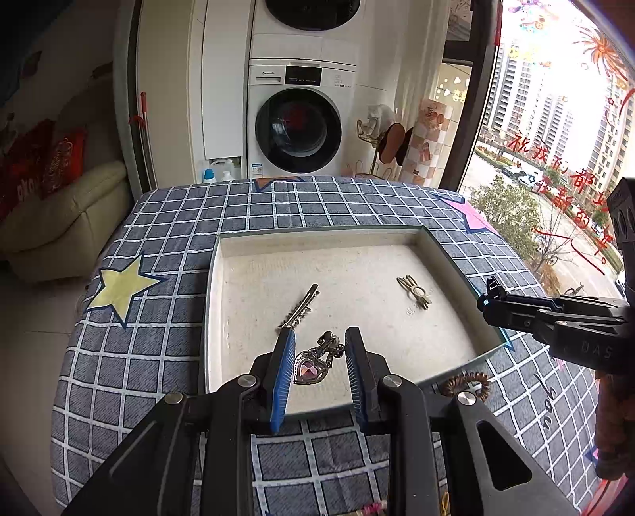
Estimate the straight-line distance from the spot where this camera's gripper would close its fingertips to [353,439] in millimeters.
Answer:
109

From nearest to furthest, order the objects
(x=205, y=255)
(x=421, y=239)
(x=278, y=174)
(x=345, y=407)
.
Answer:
1. (x=345, y=407)
2. (x=205, y=255)
3. (x=421, y=239)
4. (x=278, y=174)

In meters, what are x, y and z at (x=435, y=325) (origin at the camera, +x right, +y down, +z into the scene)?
(0.130, 0.061, 0.251)

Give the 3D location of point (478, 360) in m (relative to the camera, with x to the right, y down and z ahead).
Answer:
(0.157, 0.088, 0.195)

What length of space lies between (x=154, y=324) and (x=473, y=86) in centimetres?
146.0

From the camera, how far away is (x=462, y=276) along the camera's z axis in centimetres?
27.2

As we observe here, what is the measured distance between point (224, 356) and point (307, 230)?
178 mm

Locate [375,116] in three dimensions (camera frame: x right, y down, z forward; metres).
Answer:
(0.310, -0.869, 1.151)

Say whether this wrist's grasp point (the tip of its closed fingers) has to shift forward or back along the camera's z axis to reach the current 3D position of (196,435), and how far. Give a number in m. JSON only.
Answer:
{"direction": "back", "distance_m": 0.072}

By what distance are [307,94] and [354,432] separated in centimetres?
133.9

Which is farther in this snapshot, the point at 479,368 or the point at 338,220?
the point at 338,220

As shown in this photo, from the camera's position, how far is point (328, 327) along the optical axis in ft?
0.784

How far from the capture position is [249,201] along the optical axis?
404 mm

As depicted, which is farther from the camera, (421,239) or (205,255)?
(421,239)

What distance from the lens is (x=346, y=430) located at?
169 mm

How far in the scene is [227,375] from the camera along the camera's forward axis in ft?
0.627

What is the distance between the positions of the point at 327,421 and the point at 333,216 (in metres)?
0.306

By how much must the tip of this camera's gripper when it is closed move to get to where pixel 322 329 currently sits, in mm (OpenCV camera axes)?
(3, 22, 106)

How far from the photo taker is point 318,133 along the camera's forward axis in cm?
114.0

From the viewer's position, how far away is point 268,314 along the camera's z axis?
24.3 cm

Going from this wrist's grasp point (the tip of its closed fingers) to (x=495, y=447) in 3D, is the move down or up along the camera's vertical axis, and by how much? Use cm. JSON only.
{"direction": "down", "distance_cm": 1.7}

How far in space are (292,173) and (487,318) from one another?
134.6cm

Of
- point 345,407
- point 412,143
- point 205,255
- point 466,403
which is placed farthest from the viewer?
point 412,143

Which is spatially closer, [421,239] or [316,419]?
[316,419]

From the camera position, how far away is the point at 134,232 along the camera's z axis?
12.51 inches

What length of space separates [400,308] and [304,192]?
287 mm

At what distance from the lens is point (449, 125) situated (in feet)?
2.945
